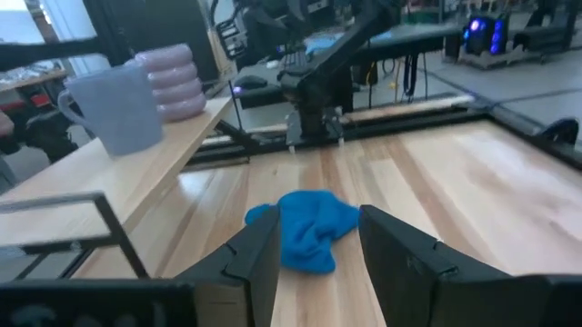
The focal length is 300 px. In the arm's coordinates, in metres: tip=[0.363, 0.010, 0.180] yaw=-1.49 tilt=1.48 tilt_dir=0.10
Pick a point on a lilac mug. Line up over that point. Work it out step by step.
Lilac mug: pixel (174, 82)
Going straight down, the gripper lands: below the image
Offset right in the image ≈ -0.191 m
Offset up in the image ≈ 0.363 m
Image right, in the arm's axes = (cos(yaw), sin(yaw)) = (cos(-1.49), sin(-1.49)) = (0.081, -0.997)
Image up, in the arm's axes = (-sin(yaw), cos(yaw)) = (0.997, 0.081)
Move = offset right * image right + offset up * image up = -0.191 * (0.081, -0.997) + 0.363 * (0.997, 0.081) = (0.346, 0.220) m
Target = tip + move = (0.363, 0.010) + (0.346, 0.220) = (0.709, 0.230) m
Distance to move = sqrt(0.346^2 + 0.220^2) = 0.410 m
Lined up before the move (within 0.02 m)? 0.410 >= 0.02, so no
